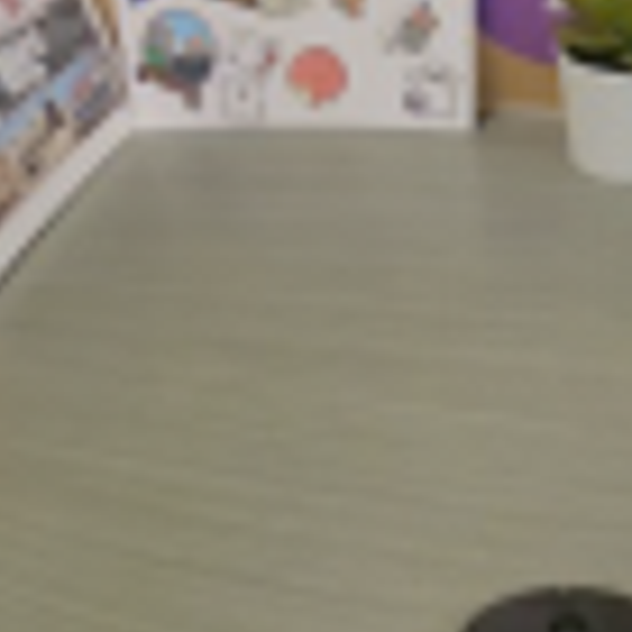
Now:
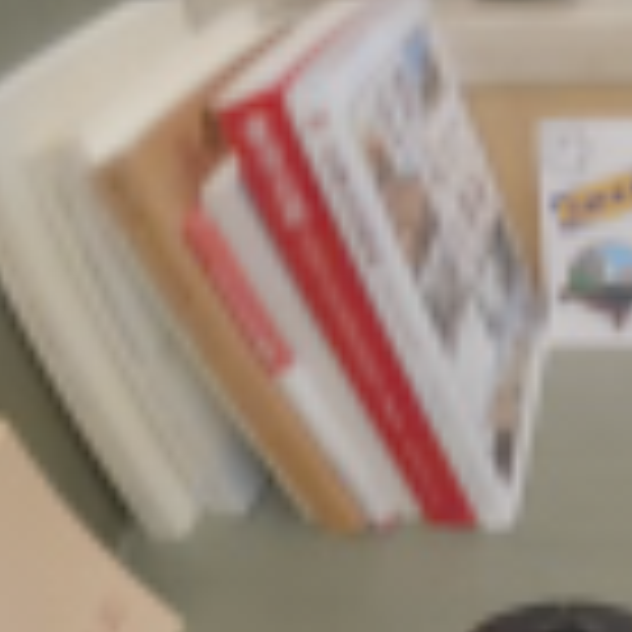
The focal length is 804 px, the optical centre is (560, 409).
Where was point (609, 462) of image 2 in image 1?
[95, 244]
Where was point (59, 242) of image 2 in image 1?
out of view
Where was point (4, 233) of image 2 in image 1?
out of view
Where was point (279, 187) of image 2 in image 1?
out of view
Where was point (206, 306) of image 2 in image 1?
out of view
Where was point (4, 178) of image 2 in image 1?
out of view
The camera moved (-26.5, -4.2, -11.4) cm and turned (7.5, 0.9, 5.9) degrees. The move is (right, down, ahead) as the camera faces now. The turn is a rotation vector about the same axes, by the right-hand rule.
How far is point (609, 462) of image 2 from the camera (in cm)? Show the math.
In image 1: (95, 244)
Lens distortion: too large to triangulate
Depth ≈ 45.6 cm
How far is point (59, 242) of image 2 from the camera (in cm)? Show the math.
In image 1: out of view, so can't triangulate
Depth ≈ 31.1 cm
